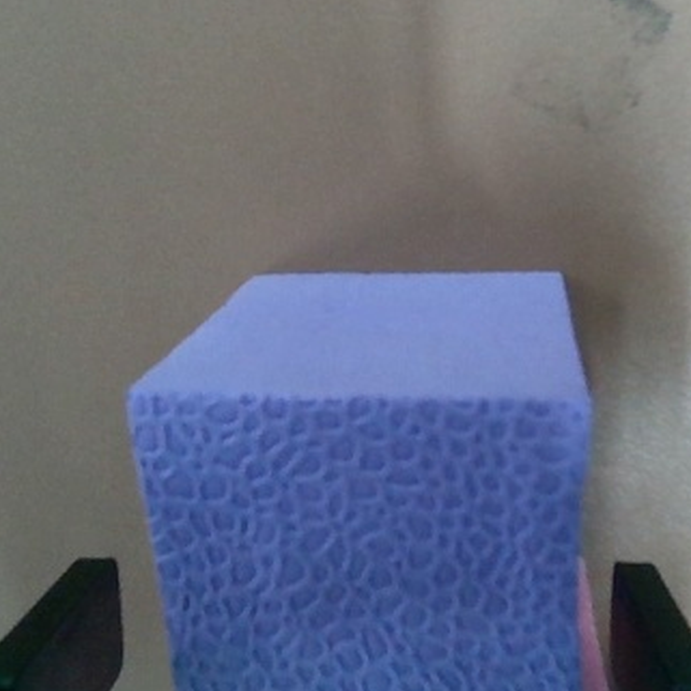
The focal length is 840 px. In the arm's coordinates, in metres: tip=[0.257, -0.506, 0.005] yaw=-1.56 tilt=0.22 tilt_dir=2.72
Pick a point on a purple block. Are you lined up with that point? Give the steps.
Purple block: at (360, 444)
Spot straight below the gripper: (376, 564)
Offset right in the picture ≈ 0.009 m
Offset up in the picture ≈ 0.059 m
Picture right, in the arm's axes = (cos(yaw), sin(yaw)) = (cos(-1.56), sin(-1.56)) = (0.011, -1.000)
Picture up, in the arm's axes = (-sin(yaw), cos(yaw)) = (1.000, 0.011)
Move = offset right × picture right + offset up × picture up = 0.009 × (0.011, -1.000) + 0.059 × (1.000, 0.011) = (0.059, -0.008) m
Target = tip + move = (0.257, -0.506) + (0.059, -0.008) = (0.316, -0.514) m
Distance to move = √(0.059² + (-0.008)²) = 0.060 m
Lined up (within 0.02 m)? 0.060 ≥ 0.02, so no
